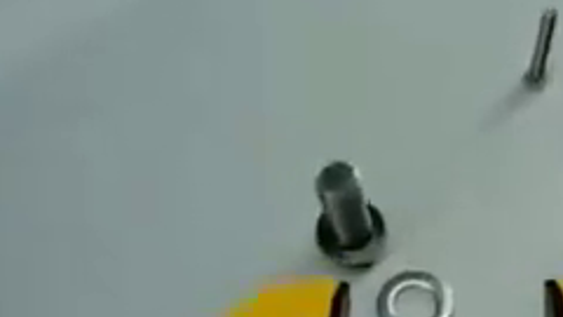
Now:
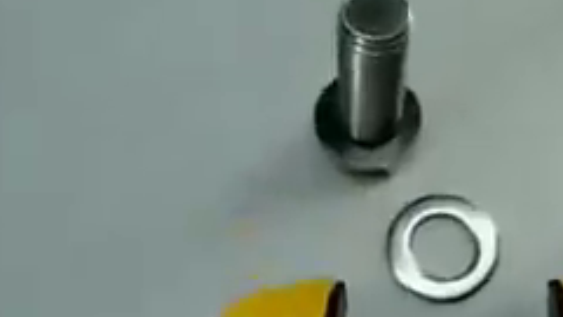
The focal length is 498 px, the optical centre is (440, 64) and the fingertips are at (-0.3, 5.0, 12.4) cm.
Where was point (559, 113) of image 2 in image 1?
[488, 202]
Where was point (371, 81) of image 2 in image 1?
[346, 212]
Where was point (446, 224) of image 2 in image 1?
[415, 291]
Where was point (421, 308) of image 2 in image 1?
out of view
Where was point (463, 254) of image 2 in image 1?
[429, 308]
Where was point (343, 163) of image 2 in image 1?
[339, 261]
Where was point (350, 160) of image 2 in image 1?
[344, 259]
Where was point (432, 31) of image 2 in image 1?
[387, 160]
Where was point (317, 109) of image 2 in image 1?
[315, 231]
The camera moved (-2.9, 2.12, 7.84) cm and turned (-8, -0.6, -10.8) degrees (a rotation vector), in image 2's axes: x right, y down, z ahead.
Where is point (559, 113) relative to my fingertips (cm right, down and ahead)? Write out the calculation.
Same point in image 1: (488, 202)
Lens distortion: small
Without the rotation = (488, 202) rotated by (8, 0.6, 10.8) degrees = (472, 137)
Parallax in x = 472 − 559 = -87 px
Pixels from centre = 472 − 440 = 32 px
Depth = (focal length × move right − pixels from centre × move ahead) / parallax = (498 × (-2.9) − 32 × 7.84) / (-87) = (-1444.2 − 250.88) / (-87) = -1695.08 / (-87) = 19.5 cm
Right of the camera = (x − centre x) × depth / focal length = (559 − 440) × 19.5 / 498 = 4.7 cm
Down from the camera = (y − centre y) × depth / focal length = (113 − 64) × 19.5 / 498 = 1.9 cm
From the fingertips = (right, down, depth) − fingertips = (4.7, 1.9, 19.5) − (-0.3, 5.0, 12.4) = (5.0, -3.1, 7.1) cm
Would closing now pinch that exact spot? no
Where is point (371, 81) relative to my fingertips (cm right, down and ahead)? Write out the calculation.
Same point in image 1: (346, 212)
Lens distortion: too large to triangulate
Depth by eye ≈ 13.1 cm
Right of the camera = (x − centre x) × depth / focal length = (371 − 440) × 13.1 / 498 = -1.8 cm
Down from the camera = (y − centre y) × depth / focal length = (81 − 64) × 13.1 / 498 = 0.4 cm
From the fingertips = (right, down, depth) − fingertips = (-1.8, 0.4, 13.1) − (-0.3, 5.0, 12.4) = (-1.5, -4.6, 0.7) cm
Would closing now pinch that exact spot? no
